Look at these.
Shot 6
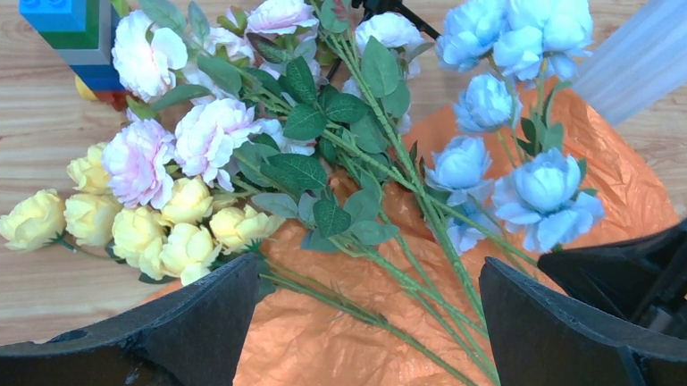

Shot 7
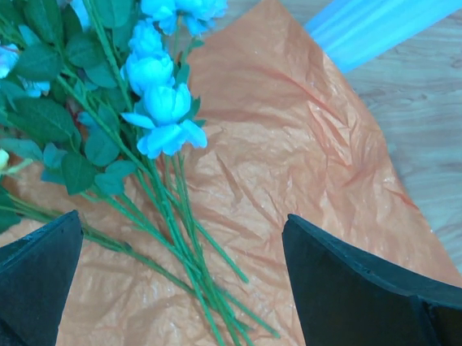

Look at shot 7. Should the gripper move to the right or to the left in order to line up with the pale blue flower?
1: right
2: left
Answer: 2
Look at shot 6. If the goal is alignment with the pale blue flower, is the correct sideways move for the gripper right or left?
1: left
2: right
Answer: 2
